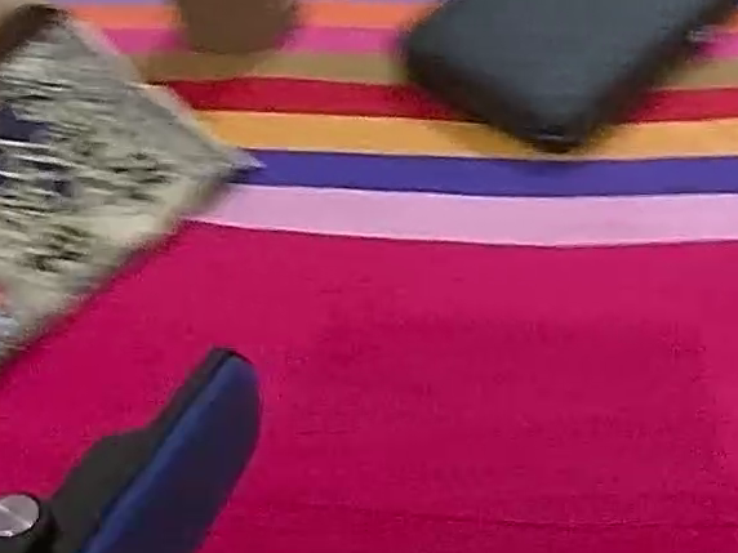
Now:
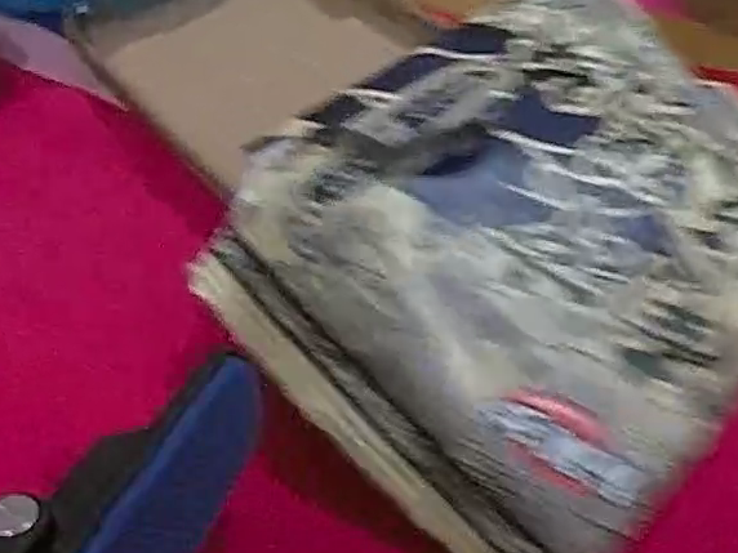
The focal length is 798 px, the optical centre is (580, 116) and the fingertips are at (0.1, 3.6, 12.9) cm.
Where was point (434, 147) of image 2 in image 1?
out of view
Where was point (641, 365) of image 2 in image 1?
[37, 262]
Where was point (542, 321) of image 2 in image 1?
out of view
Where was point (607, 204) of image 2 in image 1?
[40, 170]
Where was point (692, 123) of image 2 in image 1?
[113, 113]
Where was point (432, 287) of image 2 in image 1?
out of view
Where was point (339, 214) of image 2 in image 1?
out of view
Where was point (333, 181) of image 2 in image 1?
out of view
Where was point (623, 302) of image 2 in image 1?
[36, 227]
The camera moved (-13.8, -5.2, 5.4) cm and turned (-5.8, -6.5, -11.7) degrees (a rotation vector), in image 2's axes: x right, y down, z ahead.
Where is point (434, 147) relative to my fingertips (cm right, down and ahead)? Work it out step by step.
Same point in image 1: out of view, so can't triangulate
Depth ≈ 15.0 cm
Right of the camera = (x - centre x) · depth / focal length = (434 - 580) · 15.0 / 798 = -2.7 cm
Down from the camera = (y - centre y) · depth / focal length = (147 - 116) · 15.0 / 798 = 0.6 cm
From the fingertips = (right, down, depth) - fingertips = (-2.7, 0.6, 15.0) - (0.1, 3.6, 12.9) = (-2.8, -3.0, 2.1) cm
Between the fingers? no
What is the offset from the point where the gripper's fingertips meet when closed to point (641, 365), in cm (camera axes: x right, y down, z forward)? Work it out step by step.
Same point in image 1: (37, 262)
Lens distortion: too large to triangulate
Depth ≈ 13.6 cm
Right of the camera ≈ 1.1 cm
Down from the camera ≈ 4.4 cm
From the fingertips = (right, down, depth) - fingertips = (1.1, 4.4, 13.6) - (0.1, 3.6, 12.9) = (1.0, 0.8, 0.7) cm
Between the fingers? yes
